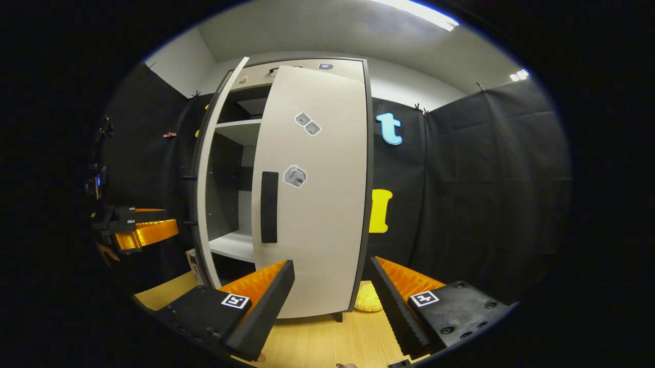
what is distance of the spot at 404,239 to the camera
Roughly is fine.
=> 1049 mm
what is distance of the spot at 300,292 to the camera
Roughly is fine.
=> 358 mm
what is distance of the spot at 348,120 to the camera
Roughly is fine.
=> 381 mm
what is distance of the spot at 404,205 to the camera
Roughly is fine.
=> 1045 mm
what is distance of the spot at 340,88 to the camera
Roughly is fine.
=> 370 mm
